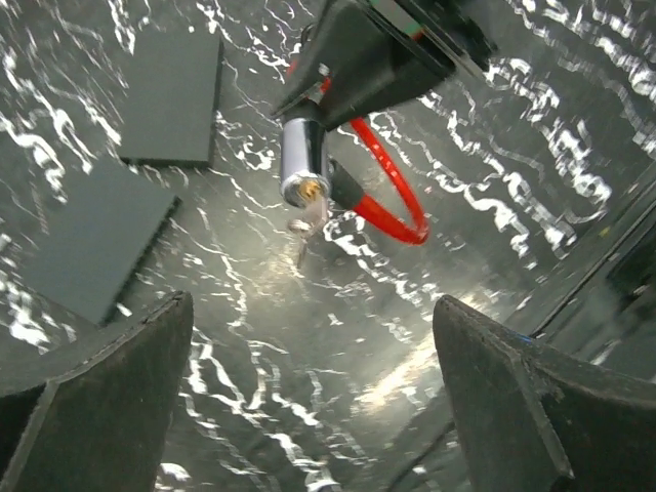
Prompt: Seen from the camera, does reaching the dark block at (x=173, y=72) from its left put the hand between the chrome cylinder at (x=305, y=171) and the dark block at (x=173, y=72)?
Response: no

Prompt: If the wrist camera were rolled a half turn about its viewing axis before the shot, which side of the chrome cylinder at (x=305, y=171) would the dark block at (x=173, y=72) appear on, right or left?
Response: right

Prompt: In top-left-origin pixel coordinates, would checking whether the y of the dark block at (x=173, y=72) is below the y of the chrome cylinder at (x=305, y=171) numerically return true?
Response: yes

